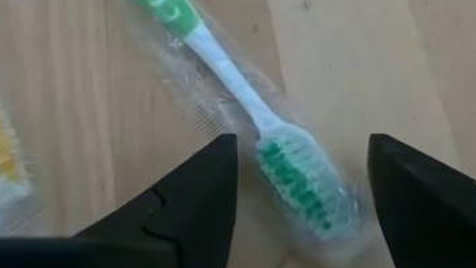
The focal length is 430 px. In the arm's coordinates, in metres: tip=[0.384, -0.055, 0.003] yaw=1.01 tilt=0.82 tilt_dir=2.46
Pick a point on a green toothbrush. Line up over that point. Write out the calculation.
Green toothbrush: at (182, 35)
Going straight down, the gripper lands at: (302, 150)
Error right in the picture ~ -0.033 m
Error up in the picture ~ 0.031 m
Picture right, in the arm's axes = (cos(yaw), sin(yaw)) = (cos(1.01), sin(1.01)) = (0.532, 0.847)
Picture up, in the arm's axes = (-sin(yaw), cos(yaw)) = (-0.847, 0.532)
Move = error right * picture right + error up * picture up = -0.033 * (0.532, 0.847) + 0.031 * (-0.847, 0.532) = (-0.044, -0.011) m
New position = tip + move = (0.384, -0.055) + (-0.044, -0.011) = (0.340, -0.066) m
Distance to move = sqrt((-0.044)**2 + (-0.011)**2) = 0.045 m
Lined up already (within 0.02 m)? 0.045 >= 0.02, so no
